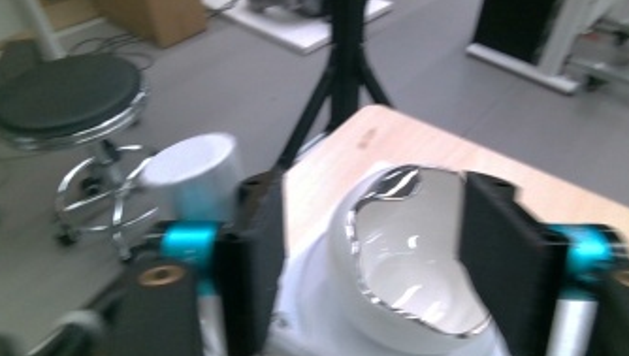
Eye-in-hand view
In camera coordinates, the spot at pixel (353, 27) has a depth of 1.174 metres.
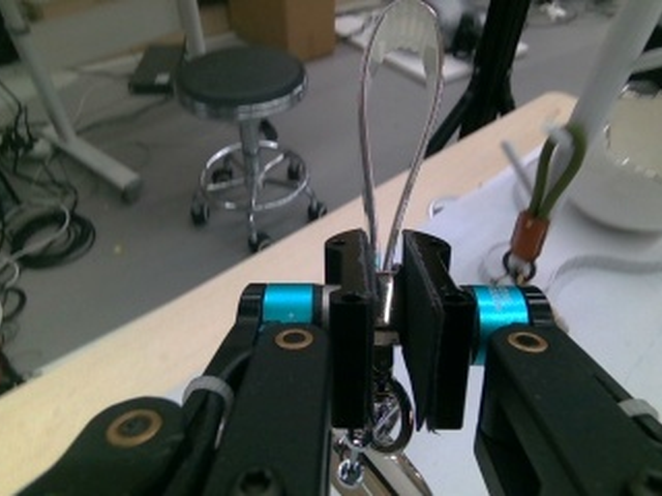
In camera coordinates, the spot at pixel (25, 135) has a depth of 1.613 metres.
